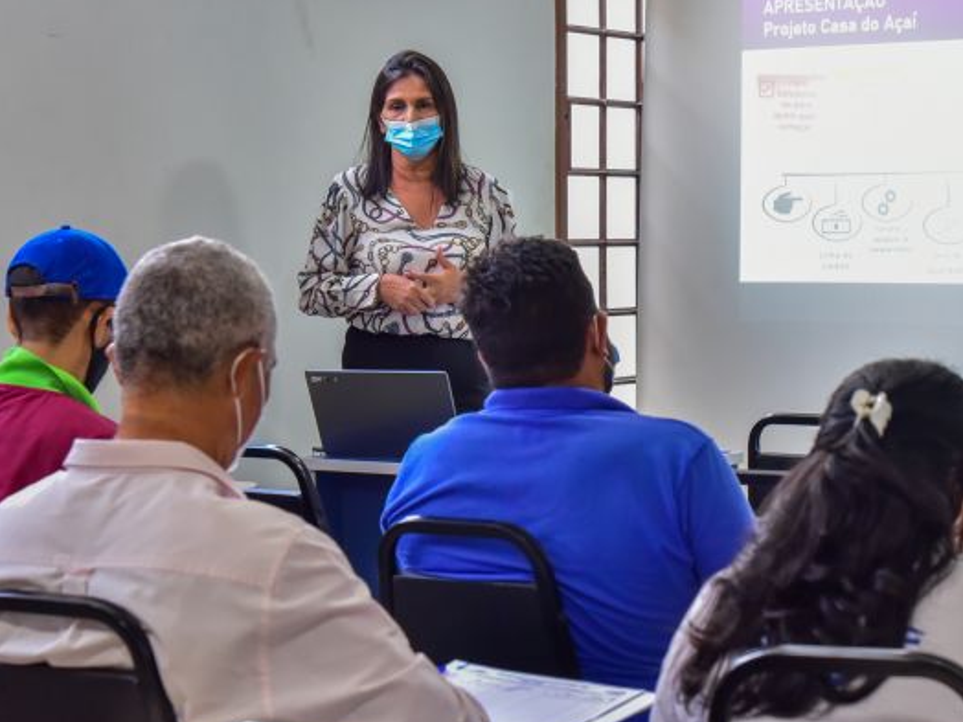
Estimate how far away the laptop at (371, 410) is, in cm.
352.9
